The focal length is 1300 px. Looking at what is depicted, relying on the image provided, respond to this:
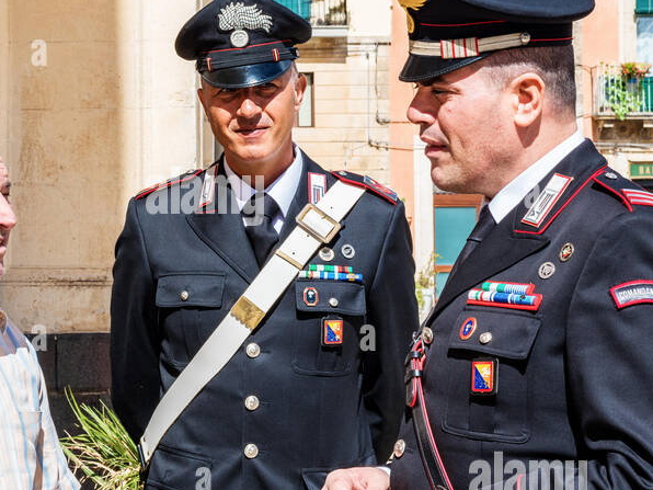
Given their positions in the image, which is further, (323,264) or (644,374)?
(323,264)

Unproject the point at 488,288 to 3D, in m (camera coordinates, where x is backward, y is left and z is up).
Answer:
(-2.30, -0.28, -0.08)

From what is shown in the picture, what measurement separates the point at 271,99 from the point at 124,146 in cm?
403

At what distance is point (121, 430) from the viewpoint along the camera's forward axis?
5739 mm

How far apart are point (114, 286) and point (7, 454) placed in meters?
0.82

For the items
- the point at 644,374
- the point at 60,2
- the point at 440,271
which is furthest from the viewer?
the point at 440,271

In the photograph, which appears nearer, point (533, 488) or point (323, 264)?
point (533, 488)

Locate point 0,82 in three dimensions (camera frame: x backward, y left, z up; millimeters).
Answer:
(-7002, 1788, 892)

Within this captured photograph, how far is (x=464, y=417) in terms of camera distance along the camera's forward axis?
2.26 m

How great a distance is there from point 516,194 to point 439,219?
2808cm

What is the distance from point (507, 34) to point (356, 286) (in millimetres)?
1040

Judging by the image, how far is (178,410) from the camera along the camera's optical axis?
124 inches

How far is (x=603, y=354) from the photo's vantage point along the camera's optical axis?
206cm

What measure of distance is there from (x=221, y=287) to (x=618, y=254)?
132cm

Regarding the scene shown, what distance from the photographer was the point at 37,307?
278 inches

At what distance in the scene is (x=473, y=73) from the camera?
2.36m

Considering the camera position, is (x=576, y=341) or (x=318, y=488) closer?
(x=576, y=341)

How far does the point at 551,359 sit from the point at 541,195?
0.31 m

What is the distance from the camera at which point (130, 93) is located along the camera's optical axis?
281 inches

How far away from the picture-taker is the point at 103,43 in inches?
281

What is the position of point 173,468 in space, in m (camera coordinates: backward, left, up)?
(-3.14, 0.37, -0.54)

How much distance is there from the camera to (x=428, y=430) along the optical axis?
232 cm

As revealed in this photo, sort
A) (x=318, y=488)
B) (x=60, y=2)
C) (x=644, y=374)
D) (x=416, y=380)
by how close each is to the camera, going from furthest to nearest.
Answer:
(x=60, y=2) → (x=318, y=488) → (x=416, y=380) → (x=644, y=374)
